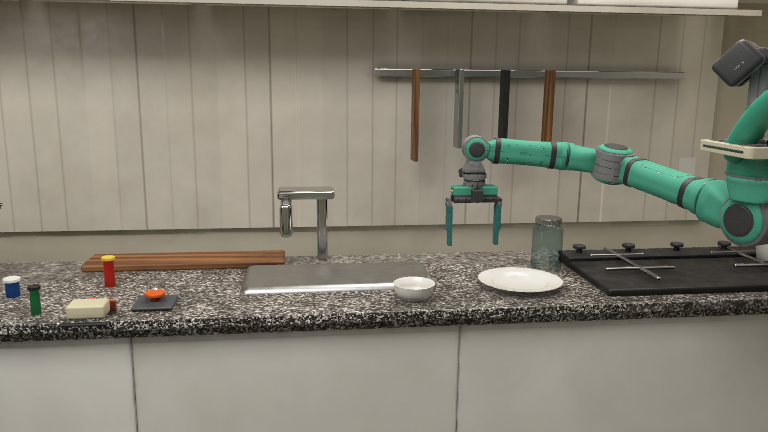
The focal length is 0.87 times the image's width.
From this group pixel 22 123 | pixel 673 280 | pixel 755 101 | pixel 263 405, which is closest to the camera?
pixel 755 101

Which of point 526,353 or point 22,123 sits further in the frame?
point 22,123

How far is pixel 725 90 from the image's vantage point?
2915mm

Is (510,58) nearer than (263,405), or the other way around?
(263,405)

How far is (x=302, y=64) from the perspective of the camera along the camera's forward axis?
2639 mm

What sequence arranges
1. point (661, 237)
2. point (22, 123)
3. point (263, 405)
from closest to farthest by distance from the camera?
point (263, 405) → point (22, 123) → point (661, 237)

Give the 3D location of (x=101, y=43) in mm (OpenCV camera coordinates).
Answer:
(-1061, -648, 2531)

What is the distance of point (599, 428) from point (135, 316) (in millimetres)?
1383

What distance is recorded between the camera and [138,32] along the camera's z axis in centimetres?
253.9

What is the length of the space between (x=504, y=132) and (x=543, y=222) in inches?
21.39

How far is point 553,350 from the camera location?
6.444 feet

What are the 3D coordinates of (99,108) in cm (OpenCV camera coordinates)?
(-108.8, -41.1, 257.7)

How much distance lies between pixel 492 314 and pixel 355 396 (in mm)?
453

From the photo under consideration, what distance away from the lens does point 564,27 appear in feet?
8.990

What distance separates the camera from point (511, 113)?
278.5 cm

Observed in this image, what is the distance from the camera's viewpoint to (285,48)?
2619 mm

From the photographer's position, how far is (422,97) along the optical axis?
8.941 feet

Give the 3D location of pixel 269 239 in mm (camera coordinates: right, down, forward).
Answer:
(-475, 97, 2796)

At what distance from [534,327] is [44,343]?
1.337m

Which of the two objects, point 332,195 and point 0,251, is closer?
point 332,195

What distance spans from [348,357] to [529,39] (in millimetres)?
1557

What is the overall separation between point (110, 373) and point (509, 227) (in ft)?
5.683

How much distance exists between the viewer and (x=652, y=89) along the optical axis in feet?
9.322
